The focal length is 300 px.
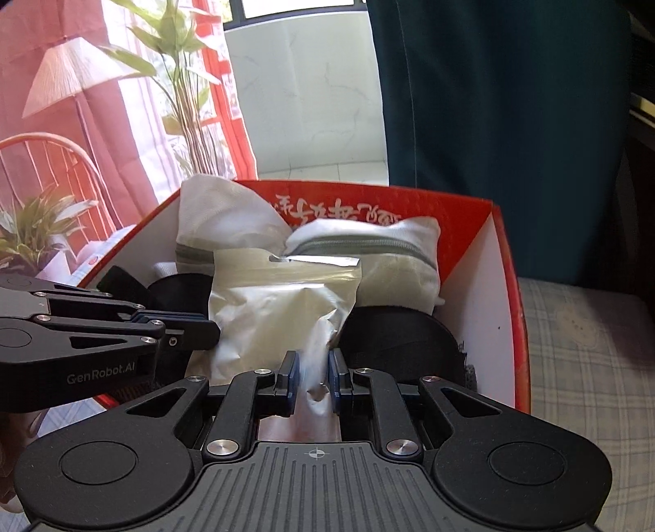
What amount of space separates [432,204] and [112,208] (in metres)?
0.60

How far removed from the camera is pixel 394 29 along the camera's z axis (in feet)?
0.67

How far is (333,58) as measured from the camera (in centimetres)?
138.2

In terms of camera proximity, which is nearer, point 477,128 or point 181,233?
point 181,233

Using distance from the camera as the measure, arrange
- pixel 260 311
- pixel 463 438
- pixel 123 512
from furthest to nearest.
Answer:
pixel 260 311
pixel 463 438
pixel 123 512

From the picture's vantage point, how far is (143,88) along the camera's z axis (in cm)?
48.6

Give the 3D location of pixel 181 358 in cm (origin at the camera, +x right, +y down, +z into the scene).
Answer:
(-7.7, 4.2, 16.6)

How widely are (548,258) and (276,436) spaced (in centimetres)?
36.7

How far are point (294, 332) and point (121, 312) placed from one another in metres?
0.10

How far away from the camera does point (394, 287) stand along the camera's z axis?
0.18m

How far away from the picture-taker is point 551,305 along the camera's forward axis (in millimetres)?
281

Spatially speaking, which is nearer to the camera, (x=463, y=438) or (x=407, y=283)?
(x=463, y=438)

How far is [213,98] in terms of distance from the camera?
2.253ft

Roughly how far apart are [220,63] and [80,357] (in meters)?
0.89

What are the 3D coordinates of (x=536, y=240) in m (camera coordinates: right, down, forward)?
(0.266, -0.056, 0.290)

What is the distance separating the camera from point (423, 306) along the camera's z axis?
175 millimetres

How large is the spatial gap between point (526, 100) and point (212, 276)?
0.33 metres

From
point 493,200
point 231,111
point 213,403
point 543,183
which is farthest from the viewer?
point 231,111

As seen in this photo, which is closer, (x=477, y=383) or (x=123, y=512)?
(x=123, y=512)

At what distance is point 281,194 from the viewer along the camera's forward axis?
0.27 meters

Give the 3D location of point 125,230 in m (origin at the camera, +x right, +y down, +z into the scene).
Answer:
(-0.383, -0.115, 0.532)

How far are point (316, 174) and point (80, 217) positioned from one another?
4.932 ft

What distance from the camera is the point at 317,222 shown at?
0.753ft
